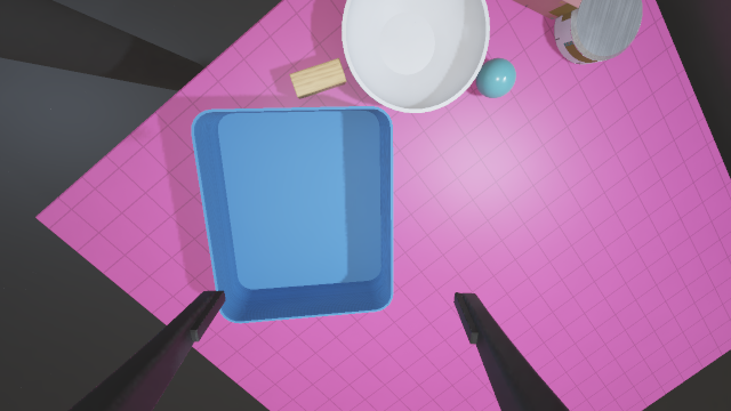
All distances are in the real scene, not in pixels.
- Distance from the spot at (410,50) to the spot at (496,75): 3.9 inches
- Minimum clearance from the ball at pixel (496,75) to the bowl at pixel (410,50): 0.5 inches
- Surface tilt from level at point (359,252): 0 deg
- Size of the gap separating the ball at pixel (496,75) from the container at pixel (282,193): 4.5 inches
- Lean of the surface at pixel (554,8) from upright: 0 deg
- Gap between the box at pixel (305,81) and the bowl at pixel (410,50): 0.3 inches
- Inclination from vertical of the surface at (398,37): 90 deg
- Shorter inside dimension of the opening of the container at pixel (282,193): 7.2 inches
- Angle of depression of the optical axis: 74 deg
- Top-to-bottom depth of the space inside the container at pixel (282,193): 2.7 inches
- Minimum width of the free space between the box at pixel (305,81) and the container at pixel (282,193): 0.4 inches
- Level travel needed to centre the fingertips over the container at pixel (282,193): 1.9 inches
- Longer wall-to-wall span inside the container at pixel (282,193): 8.6 inches
